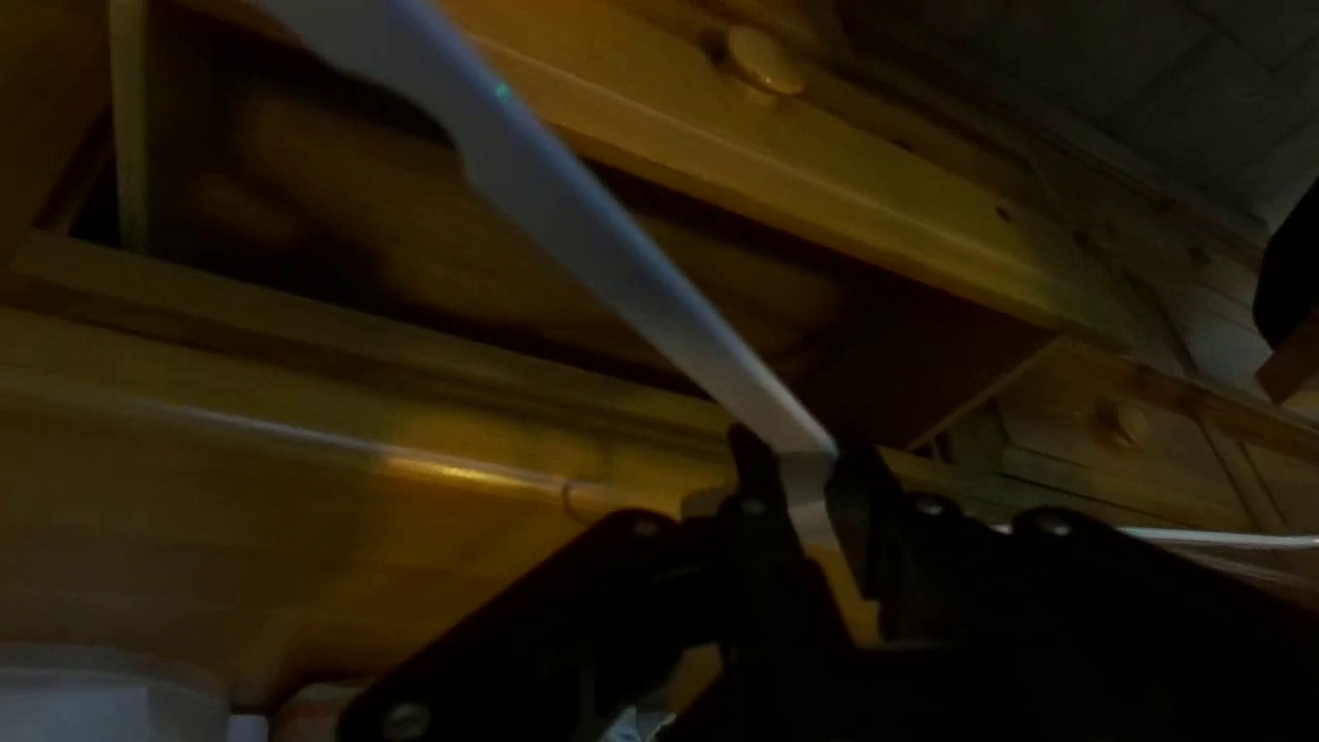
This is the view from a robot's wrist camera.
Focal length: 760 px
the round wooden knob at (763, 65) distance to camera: 34.9 centimetres.
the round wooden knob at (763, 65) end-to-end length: 4.2 centimetres.
